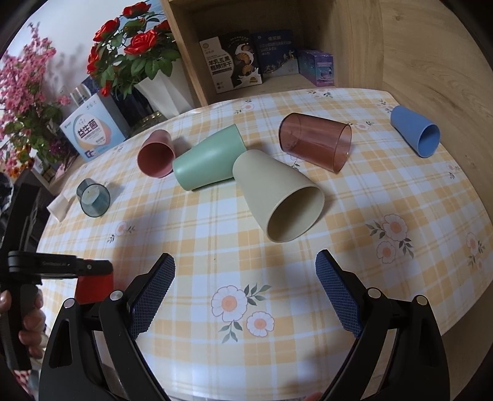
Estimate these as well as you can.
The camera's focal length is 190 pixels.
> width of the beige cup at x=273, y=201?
Approx. 61 millimetres.
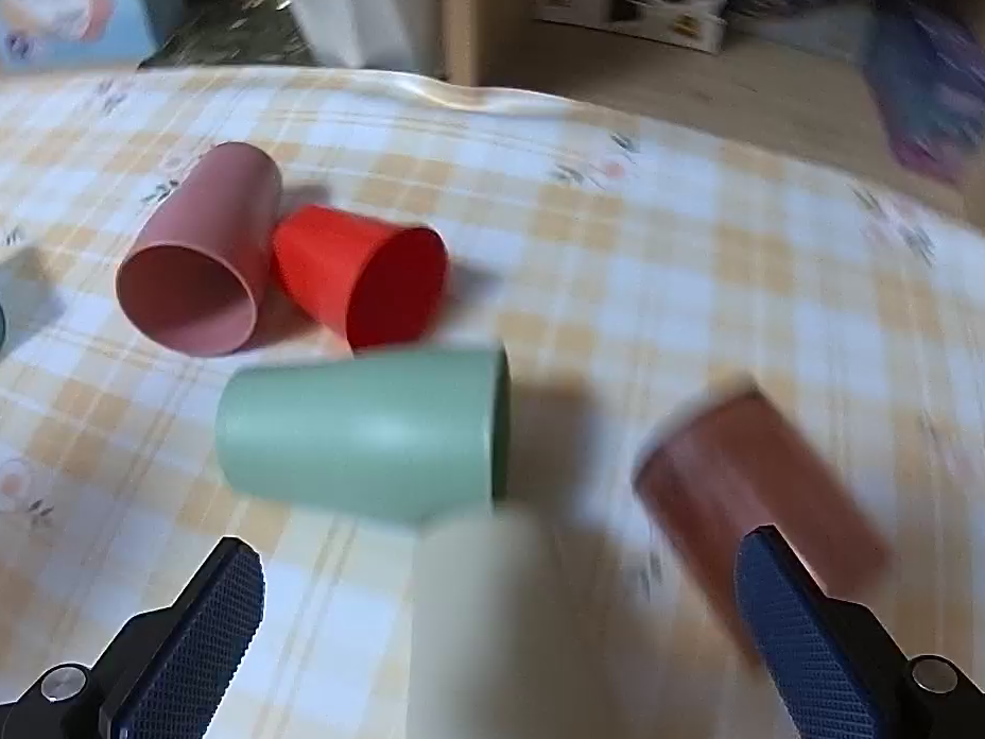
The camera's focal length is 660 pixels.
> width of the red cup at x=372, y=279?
Approx. 53 millimetres.
